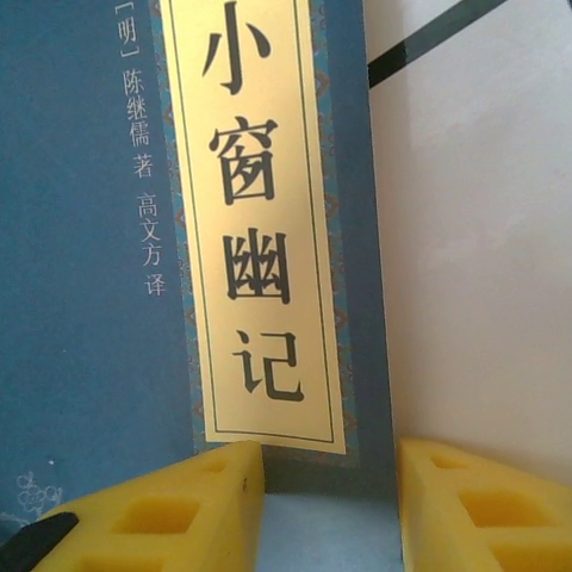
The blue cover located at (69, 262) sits 2.8 in from the gripper's fingertips.
